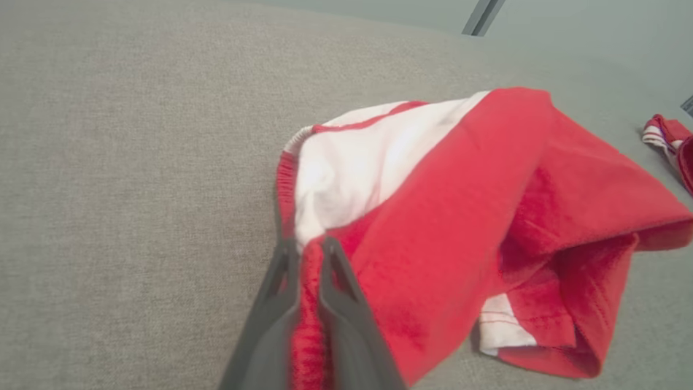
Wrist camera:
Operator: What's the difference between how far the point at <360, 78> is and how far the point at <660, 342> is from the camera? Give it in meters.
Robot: 0.077 m
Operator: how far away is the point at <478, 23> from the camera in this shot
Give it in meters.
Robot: 0.818 m
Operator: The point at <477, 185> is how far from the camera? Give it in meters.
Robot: 0.137 m
